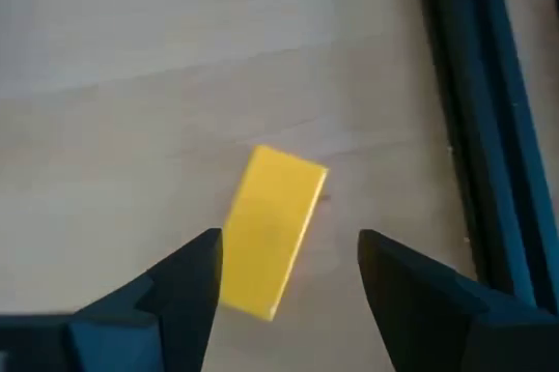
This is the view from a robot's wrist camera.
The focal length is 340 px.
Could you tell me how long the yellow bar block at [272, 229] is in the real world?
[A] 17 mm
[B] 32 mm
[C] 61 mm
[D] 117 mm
[C] 61 mm
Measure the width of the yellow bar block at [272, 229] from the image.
30 mm
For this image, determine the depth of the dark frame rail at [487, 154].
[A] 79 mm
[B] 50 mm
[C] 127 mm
[C] 127 mm
